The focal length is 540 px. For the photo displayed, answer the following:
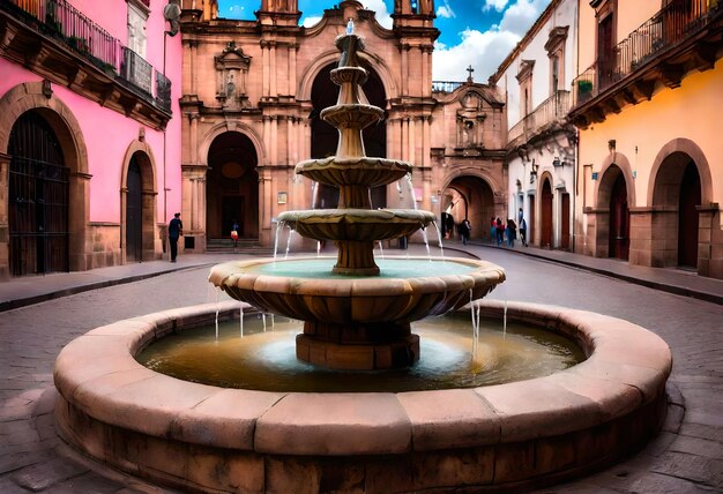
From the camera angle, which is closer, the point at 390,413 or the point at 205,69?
the point at 390,413

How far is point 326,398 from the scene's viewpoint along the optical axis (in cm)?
281

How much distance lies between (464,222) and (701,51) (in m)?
17.2

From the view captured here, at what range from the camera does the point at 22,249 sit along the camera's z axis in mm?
12109

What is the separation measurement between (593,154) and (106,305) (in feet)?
55.1

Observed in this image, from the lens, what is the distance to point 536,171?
26078mm

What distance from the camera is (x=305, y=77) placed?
24641 millimetres

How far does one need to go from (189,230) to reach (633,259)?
56.8 ft

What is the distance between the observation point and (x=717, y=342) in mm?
5816

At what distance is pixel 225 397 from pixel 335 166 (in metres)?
2.66

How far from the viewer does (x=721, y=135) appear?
1174cm

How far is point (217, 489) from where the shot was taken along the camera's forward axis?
8.48ft

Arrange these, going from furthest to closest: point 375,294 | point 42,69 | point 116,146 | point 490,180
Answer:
point 490,180 → point 116,146 → point 42,69 → point 375,294

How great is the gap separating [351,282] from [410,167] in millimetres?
1890

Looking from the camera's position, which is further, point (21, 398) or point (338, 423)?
point (21, 398)

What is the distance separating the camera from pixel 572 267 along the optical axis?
632 inches

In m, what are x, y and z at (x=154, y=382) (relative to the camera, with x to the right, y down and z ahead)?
(-1.20, 0.79, 3.11)

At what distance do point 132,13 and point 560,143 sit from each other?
55.7 ft

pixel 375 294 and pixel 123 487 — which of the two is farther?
pixel 375 294

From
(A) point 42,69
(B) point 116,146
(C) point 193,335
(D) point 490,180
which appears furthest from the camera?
(D) point 490,180

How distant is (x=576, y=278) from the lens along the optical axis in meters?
12.8

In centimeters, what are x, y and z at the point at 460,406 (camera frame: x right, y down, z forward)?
(50, 80, 269)

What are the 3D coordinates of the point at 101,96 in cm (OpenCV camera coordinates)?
(-713, -413, 1470)
